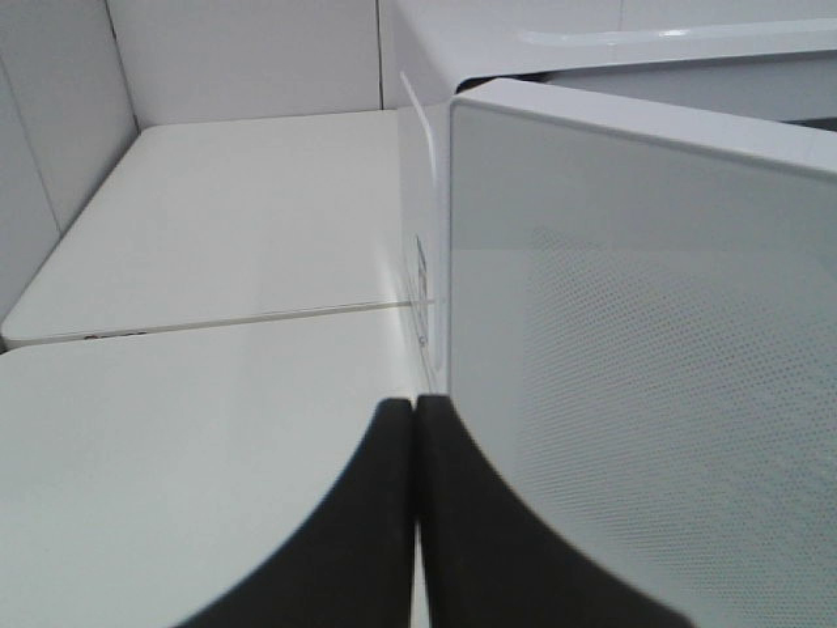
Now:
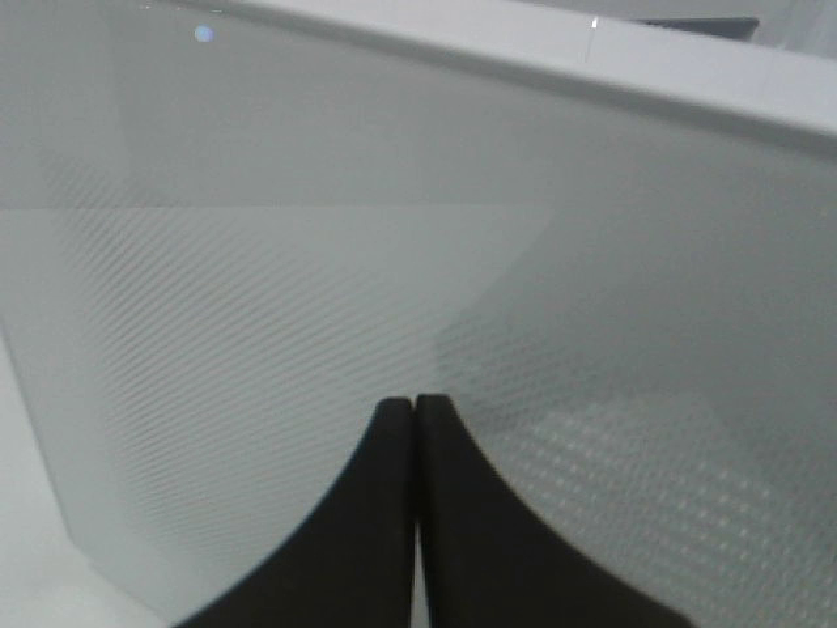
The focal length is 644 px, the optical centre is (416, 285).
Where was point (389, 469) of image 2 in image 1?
on the gripper
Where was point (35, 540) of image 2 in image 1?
hidden
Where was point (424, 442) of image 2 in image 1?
on the gripper
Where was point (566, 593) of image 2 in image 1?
on the gripper
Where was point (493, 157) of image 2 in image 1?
out of view
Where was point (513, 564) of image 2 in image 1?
on the gripper
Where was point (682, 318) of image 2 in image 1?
out of view
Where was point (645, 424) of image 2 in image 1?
out of view
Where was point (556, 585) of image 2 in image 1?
on the gripper
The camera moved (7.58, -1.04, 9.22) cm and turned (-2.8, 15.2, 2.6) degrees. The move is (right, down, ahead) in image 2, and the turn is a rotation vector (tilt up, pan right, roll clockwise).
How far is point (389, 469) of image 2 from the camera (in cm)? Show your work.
Match in image 1: it moves with the camera, so can't triangulate
Depth ≈ 9.1 cm
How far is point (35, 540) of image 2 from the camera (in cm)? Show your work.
Match in image 1: hidden, so can't triangulate
Depth ≈ 30.7 cm
